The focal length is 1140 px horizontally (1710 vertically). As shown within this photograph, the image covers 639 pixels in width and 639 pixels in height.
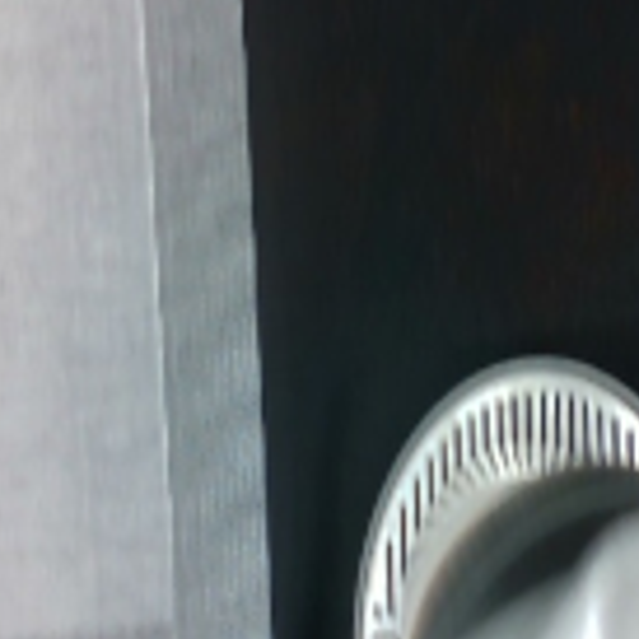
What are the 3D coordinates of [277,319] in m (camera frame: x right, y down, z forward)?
(-0.018, 0.000, 0.487)

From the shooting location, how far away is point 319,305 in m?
0.484

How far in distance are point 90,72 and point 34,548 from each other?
0.137 metres

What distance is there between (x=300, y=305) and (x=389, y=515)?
0.073 m

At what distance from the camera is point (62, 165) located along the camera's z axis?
50.0 cm

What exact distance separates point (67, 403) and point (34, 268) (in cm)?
4.1

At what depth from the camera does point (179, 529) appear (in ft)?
1.612

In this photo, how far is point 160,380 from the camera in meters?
0.493

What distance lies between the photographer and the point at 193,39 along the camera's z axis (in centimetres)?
49.3

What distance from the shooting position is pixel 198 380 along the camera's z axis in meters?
0.491

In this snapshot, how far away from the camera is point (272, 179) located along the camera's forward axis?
48.8 cm

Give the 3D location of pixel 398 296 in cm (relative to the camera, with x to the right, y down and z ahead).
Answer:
(3.3, -0.7, 48.0)

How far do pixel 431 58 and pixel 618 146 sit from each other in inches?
3.21

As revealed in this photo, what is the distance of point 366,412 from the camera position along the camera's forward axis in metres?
0.481

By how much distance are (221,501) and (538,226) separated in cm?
15.5

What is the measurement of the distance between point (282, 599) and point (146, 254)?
113 mm

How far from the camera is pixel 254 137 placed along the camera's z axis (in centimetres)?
48.9

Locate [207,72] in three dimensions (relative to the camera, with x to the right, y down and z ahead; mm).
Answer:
(-47, -70, 492)
